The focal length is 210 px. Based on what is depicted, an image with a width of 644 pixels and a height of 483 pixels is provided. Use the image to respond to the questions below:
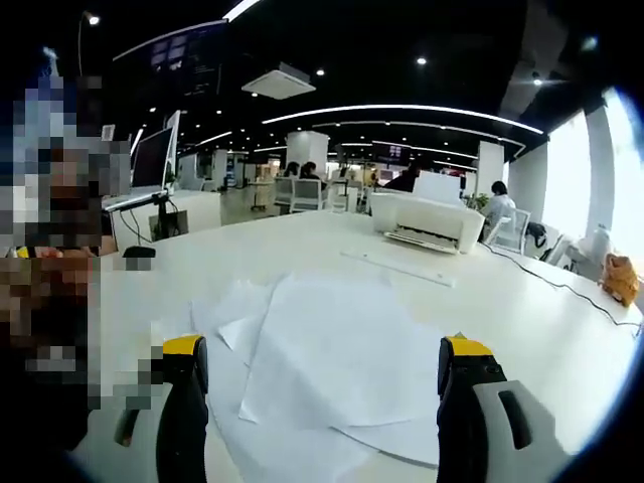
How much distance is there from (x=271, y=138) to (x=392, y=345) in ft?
19.011

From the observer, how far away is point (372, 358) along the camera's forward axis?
0.681 ft

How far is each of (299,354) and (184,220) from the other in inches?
79.22

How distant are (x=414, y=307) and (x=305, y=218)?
0.690m

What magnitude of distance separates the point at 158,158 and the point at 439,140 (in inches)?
245.69

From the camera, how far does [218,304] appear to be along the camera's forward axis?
0.916 feet

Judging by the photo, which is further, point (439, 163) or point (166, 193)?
point (439, 163)

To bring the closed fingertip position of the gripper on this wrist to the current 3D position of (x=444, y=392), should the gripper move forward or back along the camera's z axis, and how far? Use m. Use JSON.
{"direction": "back", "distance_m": 0.064}

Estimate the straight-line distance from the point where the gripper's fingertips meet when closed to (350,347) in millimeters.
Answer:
119

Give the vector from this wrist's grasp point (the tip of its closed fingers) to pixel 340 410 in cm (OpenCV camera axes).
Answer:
(0.5, 8.8, 1.5)

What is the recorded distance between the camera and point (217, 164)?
4907 mm

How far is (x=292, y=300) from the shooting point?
0.312 m

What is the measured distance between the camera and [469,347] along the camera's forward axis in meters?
0.074

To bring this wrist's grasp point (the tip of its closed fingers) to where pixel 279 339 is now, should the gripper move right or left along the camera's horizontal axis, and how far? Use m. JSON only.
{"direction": "left", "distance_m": 0.062}

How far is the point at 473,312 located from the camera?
291mm

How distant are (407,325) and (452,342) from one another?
20.2 centimetres

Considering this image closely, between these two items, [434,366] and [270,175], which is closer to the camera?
[434,366]

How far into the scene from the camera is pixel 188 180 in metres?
2.998

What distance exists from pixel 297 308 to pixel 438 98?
14.582ft

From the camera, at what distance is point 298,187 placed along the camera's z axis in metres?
3.121

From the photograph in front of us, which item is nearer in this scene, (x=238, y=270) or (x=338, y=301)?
(x=338, y=301)

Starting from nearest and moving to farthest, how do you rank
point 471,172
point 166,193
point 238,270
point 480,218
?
point 238,270
point 480,218
point 166,193
point 471,172

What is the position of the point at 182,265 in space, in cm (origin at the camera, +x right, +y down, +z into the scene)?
(-30.7, 4.5, 39.2)

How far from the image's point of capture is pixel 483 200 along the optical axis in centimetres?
257.7

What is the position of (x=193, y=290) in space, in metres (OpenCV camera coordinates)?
(-0.219, 0.078, 0.308)

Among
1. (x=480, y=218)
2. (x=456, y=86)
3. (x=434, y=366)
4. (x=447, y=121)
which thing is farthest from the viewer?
(x=447, y=121)

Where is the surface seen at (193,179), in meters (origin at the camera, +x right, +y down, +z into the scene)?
(-2.126, -1.080, 2.920)
